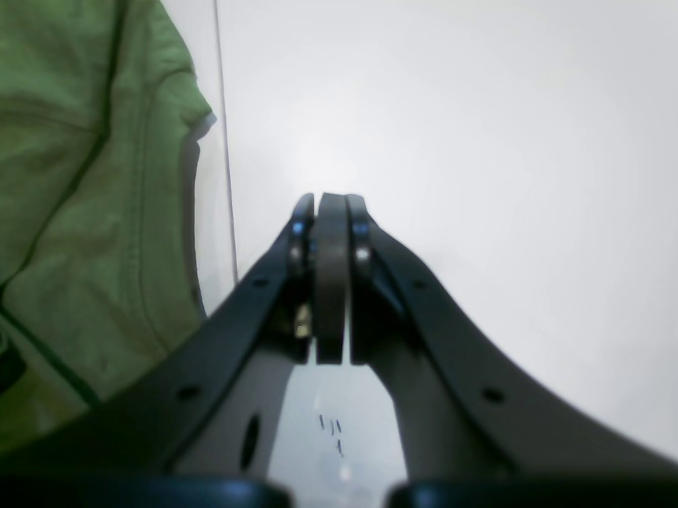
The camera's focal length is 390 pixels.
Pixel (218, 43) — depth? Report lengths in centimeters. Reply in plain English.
The z-distance from the camera to pixel (218, 43) is 16.1 centimeters.
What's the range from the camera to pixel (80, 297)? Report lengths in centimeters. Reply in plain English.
The camera sees pixel (80, 297) at a depth of 14.6 centimeters.
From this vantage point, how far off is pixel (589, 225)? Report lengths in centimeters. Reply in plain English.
Measured from the camera, pixel (589, 225) is 16.2 centimeters away.
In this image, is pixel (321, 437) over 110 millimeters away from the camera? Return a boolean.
true
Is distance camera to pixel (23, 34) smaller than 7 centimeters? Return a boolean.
false
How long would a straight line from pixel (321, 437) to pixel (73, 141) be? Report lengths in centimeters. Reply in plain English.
The Euclidean distance from pixel (321, 437) to pixel (73, 141) measures 15.0 centimeters.
